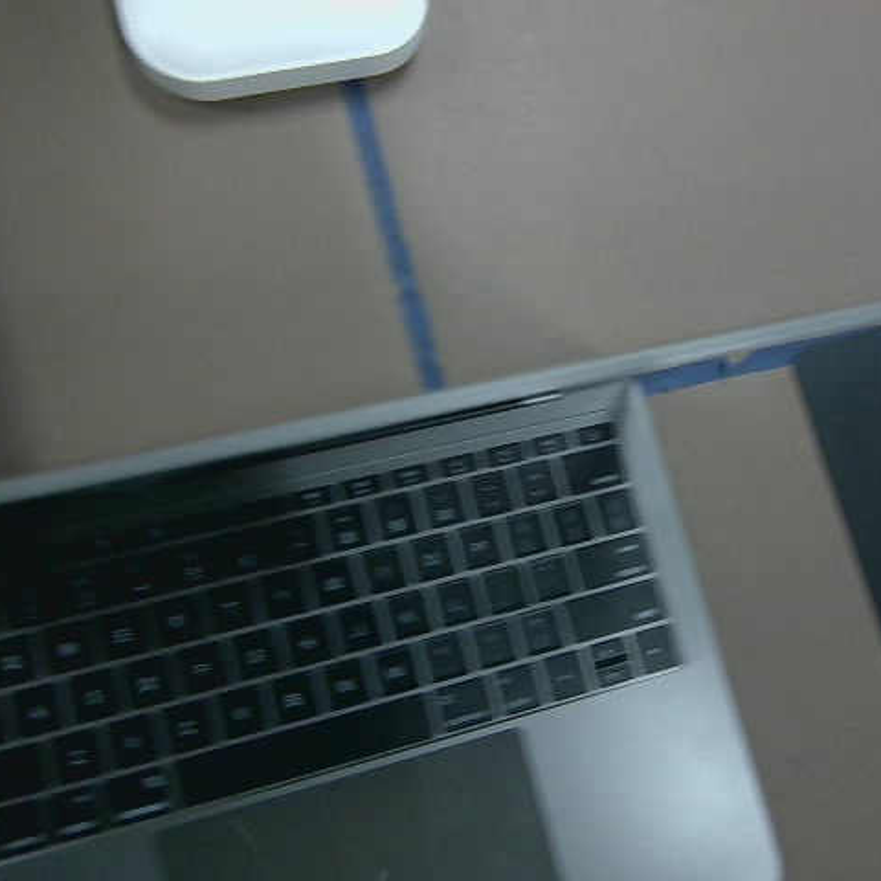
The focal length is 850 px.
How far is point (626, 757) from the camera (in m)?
0.330
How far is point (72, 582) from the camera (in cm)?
30.6
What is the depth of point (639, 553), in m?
0.341
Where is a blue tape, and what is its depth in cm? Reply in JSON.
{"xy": [415, 312], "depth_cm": 34.7}
